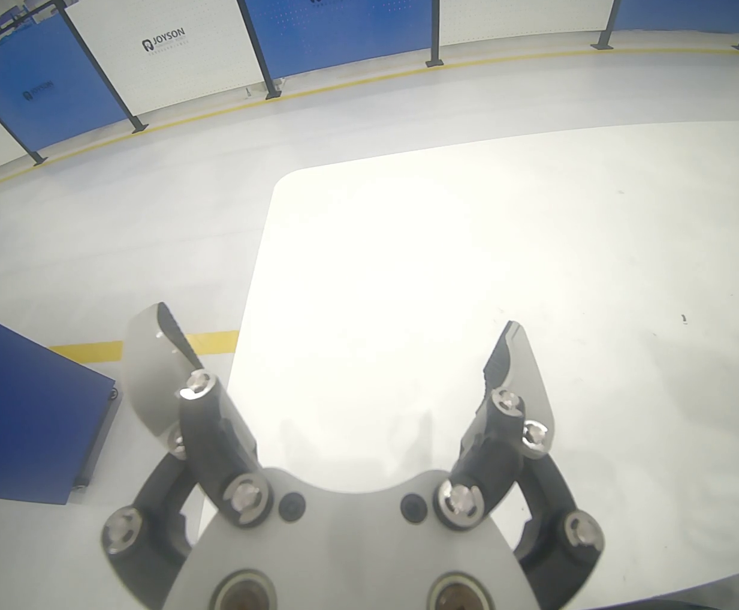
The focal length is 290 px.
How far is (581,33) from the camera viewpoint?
232.2cm

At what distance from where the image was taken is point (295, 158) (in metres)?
1.920

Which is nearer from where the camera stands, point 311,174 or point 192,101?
point 311,174

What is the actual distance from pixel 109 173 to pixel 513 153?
322.3 cm

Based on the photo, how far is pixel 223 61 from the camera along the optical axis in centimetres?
247.1

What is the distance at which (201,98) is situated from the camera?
8.914 feet

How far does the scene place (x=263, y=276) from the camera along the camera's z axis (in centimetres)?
38.5

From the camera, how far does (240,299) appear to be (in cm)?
131.8

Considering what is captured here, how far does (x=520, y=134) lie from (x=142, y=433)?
95.65 inches

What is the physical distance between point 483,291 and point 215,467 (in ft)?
1.039

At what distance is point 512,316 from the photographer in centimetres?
30.8

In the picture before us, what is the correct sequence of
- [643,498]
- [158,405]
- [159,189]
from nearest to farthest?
[158,405] < [643,498] < [159,189]

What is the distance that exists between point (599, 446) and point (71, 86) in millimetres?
4568

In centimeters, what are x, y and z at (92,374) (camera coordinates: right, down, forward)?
(-103.5, 25.9, 97.1)

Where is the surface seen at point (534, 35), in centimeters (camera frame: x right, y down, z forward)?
(141.1, -229.3, 234.4)

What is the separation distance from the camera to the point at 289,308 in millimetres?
349

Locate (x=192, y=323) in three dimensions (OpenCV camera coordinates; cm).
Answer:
(-82.3, 8.6, 127.9)

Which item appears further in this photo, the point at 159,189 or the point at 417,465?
the point at 159,189

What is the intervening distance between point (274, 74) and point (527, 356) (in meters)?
3.433

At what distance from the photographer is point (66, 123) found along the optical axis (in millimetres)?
2764

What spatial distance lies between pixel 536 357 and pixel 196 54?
3.589 metres

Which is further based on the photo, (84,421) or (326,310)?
(84,421)

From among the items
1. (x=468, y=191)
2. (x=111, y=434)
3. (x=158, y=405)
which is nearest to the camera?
(x=158, y=405)
